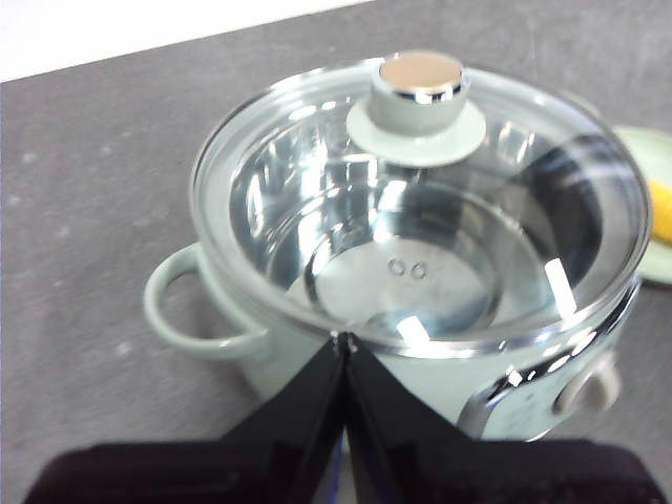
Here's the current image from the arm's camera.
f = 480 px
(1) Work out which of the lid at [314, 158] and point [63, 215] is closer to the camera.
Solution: The lid at [314, 158]
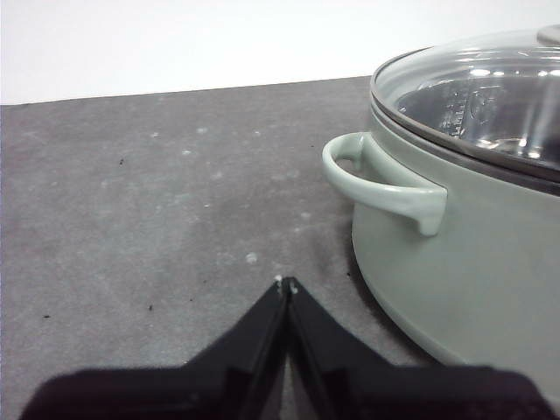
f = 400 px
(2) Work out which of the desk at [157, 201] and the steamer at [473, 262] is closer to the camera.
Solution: The steamer
